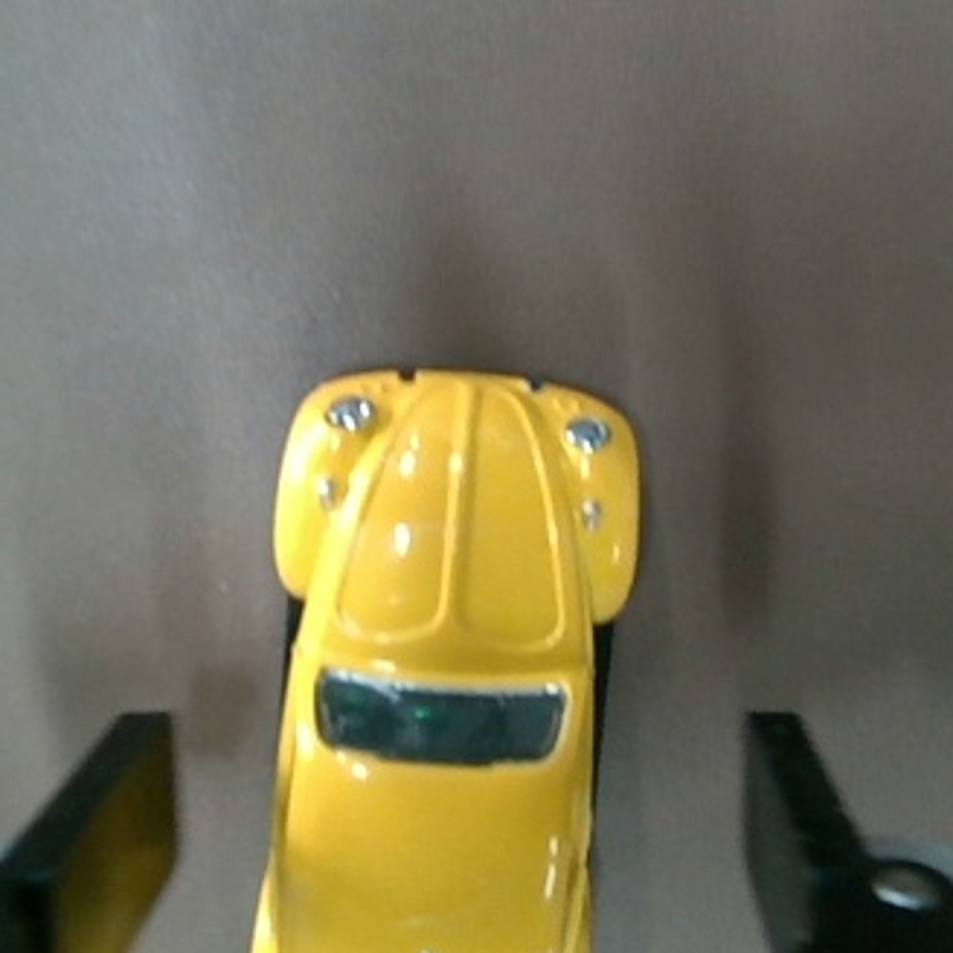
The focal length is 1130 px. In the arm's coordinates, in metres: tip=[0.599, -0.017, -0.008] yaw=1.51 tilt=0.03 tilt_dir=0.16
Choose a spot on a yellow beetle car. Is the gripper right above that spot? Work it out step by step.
Yellow beetle car: at (454, 536)
Spot straight below the gripper: (461, 749)
Offset right in the image ≈ 0.001 m
Offset up in the image ≈ 0.042 m
Image right, in the arm's axes = (cos(yaw), sin(yaw)) = (cos(1.51), sin(1.51)) = (0.061, 0.998)
Image up, in the arm's axes = (-sin(yaw), cos(yaw)) = (-0.998, 0.061)
Move = offset right × image right + offset up × image up = 0.001 × (0.061, 0.998) + 0.042 × (-0.998, 0.061) = (-0.042, 0.004) m
Target = tip + move = (0.599, -0.017) + (-0.042, 0.004) = (0.557, -0.013) m
Distance to move = √((-0.042)² + 0.004²) = 0.042 m
Lined up (within 0.02 m)? 0.042 ≥ 0.02, so no
